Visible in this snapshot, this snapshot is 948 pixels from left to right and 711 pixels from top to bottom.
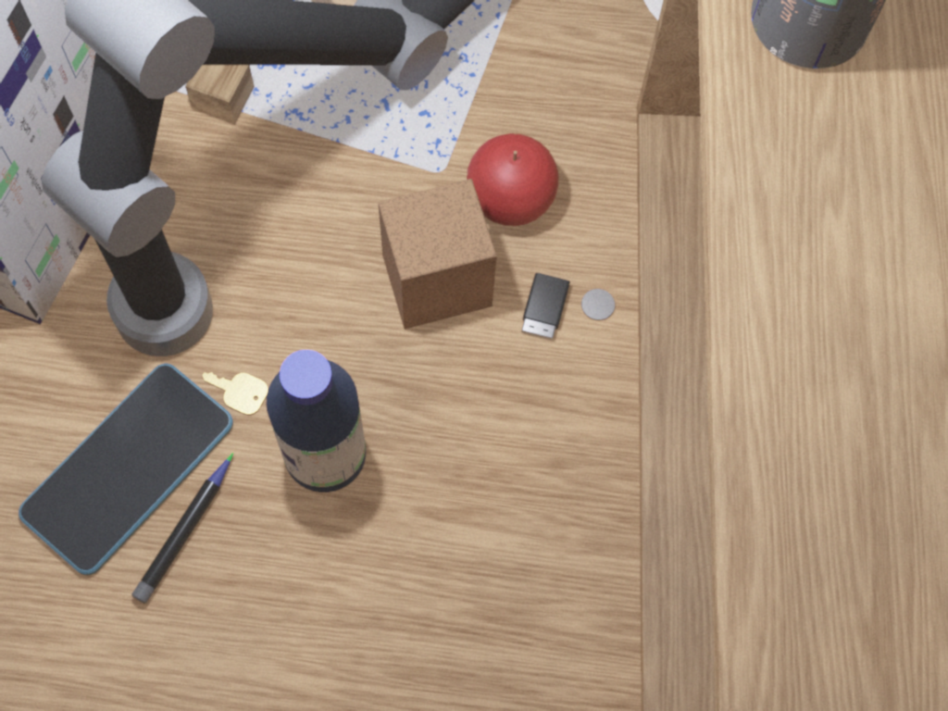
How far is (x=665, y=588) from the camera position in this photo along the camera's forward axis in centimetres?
96.2

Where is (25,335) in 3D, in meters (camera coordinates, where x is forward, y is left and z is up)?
(1.028, 0.317, 0.014)

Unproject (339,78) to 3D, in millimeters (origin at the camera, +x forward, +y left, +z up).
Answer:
(1107, 103, 211)

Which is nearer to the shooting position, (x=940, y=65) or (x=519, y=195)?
(x=940, y=65)

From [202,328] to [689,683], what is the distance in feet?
1.34

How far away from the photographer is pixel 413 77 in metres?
1.05

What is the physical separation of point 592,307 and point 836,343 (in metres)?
0.32

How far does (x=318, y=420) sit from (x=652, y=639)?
266 mm

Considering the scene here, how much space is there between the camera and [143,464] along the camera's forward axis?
98.8 cm

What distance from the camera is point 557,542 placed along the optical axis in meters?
0.98

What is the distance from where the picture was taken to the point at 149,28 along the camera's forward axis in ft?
2.42

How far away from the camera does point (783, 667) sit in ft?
2.23

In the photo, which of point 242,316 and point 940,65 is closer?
point 940,65

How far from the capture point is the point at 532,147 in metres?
1.02

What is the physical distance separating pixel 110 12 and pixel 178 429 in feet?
1.11

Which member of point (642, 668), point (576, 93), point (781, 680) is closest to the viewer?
point (781, 680)

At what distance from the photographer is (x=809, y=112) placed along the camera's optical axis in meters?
0.79
